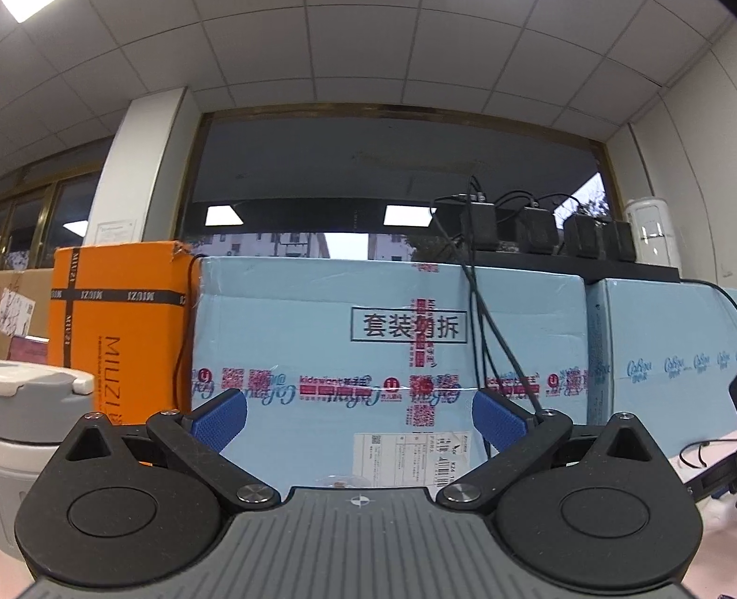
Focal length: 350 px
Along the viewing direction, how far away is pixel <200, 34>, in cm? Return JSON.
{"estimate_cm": 144.8}
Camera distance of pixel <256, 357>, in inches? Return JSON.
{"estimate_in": 13.9}
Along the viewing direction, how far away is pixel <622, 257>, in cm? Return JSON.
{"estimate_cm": 43.0}
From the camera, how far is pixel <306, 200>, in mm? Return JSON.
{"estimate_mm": 3774}
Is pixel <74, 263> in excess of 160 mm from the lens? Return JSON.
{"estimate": true}
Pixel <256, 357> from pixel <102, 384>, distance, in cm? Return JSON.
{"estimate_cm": 19.4}
